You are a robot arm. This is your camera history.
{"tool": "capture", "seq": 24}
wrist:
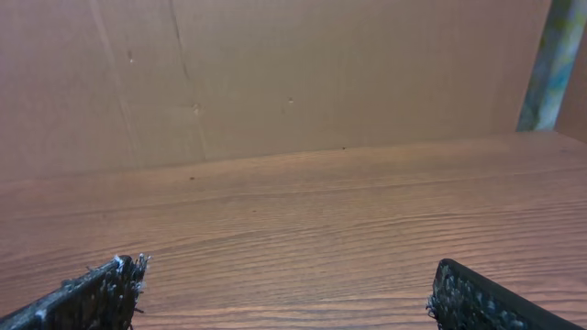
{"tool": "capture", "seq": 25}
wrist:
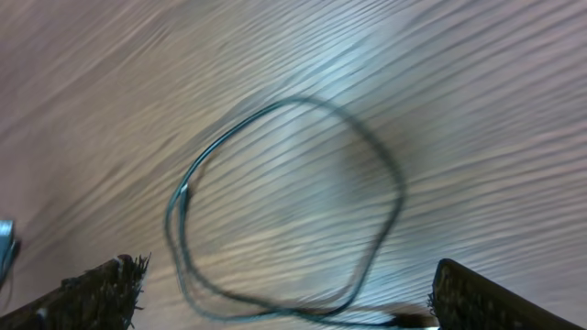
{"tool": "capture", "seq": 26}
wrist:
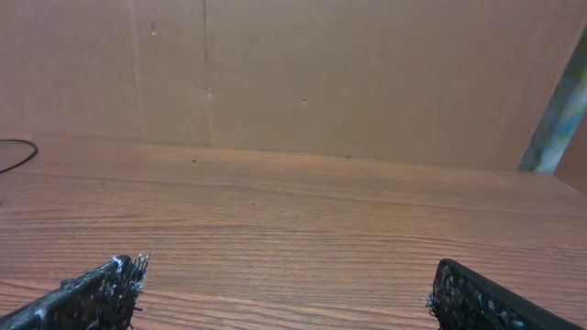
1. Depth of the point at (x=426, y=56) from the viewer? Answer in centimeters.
55.1
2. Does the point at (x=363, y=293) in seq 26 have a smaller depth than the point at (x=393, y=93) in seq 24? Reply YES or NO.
YES
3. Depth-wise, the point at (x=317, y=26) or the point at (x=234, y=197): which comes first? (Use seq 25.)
point at (x=317, y=26)
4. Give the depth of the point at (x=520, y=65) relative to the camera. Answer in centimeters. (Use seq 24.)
57.0
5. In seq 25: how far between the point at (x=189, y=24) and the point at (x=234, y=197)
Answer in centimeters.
16.1
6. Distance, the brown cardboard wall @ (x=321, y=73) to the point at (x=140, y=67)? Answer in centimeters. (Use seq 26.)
35.4
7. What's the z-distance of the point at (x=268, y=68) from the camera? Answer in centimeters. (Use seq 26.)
57.2
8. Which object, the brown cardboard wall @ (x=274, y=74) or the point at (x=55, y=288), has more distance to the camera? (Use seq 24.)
brown cardboard wall @ (x=274, y=74)
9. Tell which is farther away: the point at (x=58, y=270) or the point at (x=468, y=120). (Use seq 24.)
point at (x=468, y=120)
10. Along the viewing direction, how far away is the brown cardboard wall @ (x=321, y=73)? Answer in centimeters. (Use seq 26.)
57.2
